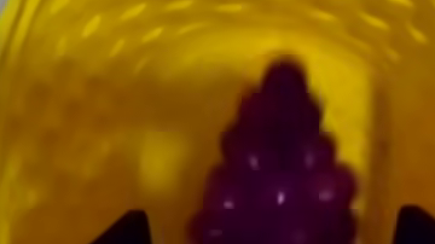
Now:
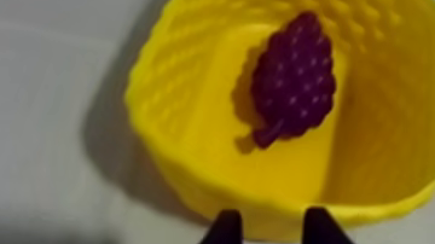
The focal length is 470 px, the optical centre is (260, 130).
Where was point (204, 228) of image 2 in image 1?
out of view
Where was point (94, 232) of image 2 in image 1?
out of view
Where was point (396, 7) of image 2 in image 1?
out of view
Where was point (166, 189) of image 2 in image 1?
out of view
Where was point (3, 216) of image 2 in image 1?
out of view
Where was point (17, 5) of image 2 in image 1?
out of view
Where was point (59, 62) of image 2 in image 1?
out of view
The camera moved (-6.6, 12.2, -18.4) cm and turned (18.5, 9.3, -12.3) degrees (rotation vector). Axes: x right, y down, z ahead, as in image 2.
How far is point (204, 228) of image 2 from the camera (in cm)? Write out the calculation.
In image 1: out of view, so can't triangulate
Estimated depth ≈ 33.7 cm
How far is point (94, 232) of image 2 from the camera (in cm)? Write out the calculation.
In image 1: out of view, so can't triangulate
Estimated depth ≈ 31.8 cm
